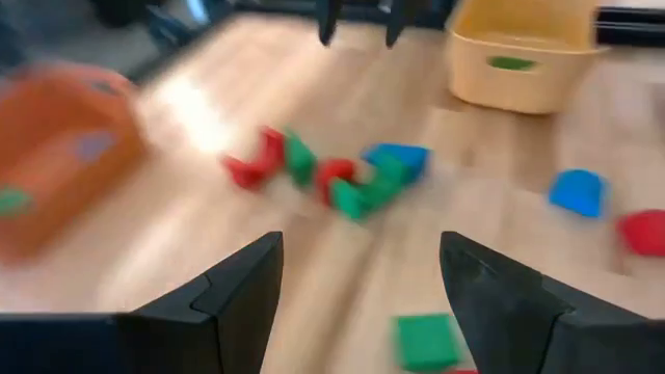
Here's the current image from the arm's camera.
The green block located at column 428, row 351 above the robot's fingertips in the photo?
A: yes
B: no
B: no
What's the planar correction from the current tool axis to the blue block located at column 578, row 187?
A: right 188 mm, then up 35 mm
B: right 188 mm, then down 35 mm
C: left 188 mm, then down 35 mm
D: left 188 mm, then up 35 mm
B: right 188 mm, then down 35 mm
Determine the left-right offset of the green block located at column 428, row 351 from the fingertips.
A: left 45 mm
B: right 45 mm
B: right 45 mm
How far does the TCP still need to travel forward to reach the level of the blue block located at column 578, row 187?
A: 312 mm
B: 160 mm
B: 160 mm
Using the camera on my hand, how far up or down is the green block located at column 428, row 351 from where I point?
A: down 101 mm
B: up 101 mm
A: down 101 mm
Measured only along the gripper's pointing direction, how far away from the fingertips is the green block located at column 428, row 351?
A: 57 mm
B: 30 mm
A: 57 mm
